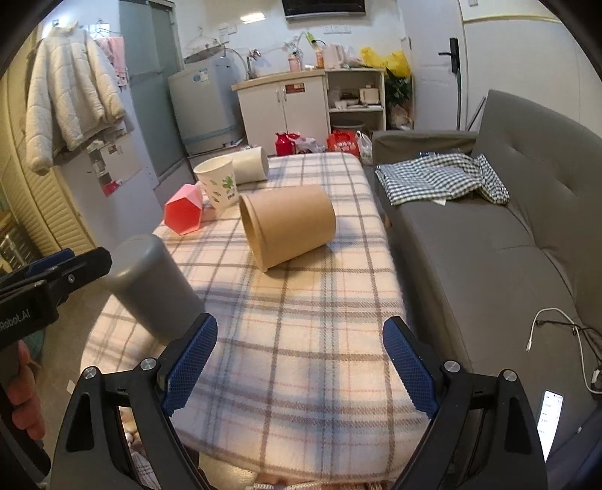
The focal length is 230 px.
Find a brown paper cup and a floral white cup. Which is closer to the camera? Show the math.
Brown paper cup: at (285, 223), depth ~ 22.2 cm
Floral white cup: at (214, 174), depth ~ 34.5 cm
Depths: 22.2 < 34.5
Closer: brown paper cup
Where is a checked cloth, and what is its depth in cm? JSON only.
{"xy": [300, 392], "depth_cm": 15.9}
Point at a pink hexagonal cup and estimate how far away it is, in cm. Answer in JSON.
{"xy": [183, 215], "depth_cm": 33.5}
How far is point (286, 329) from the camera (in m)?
0.204
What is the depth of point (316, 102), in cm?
154.9
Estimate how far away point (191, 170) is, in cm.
188.8
